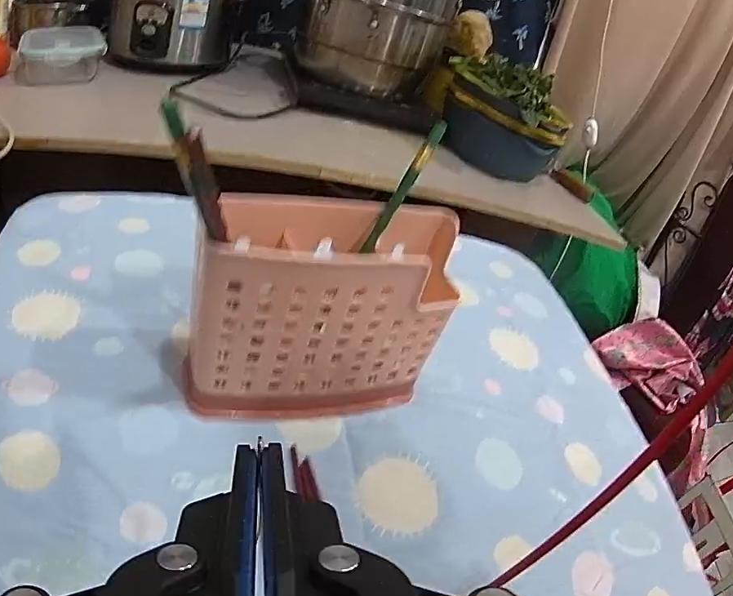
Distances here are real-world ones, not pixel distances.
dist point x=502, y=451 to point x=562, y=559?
Around 108 millimetres.
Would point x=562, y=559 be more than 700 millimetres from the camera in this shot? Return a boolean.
False
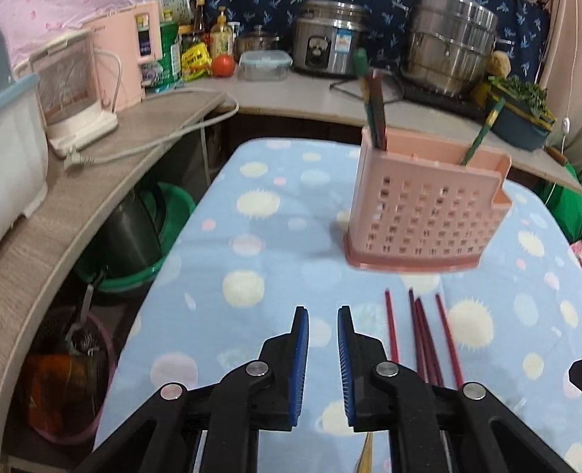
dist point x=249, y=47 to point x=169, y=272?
Around 904 millimetres.
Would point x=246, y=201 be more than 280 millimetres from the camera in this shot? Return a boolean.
True
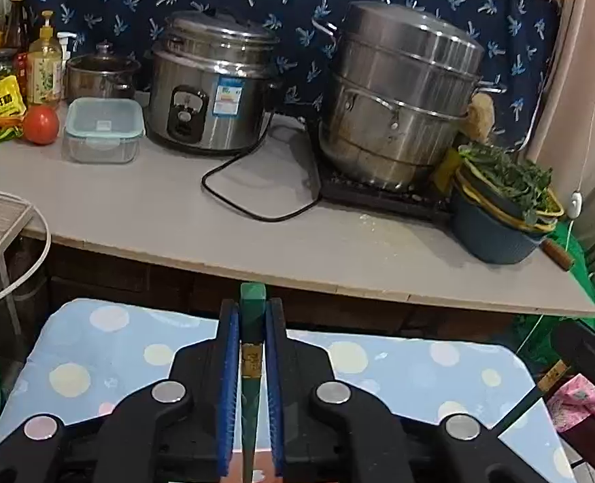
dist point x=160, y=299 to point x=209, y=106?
Around 362 millimetres.
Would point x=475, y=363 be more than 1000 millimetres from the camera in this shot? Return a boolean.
False
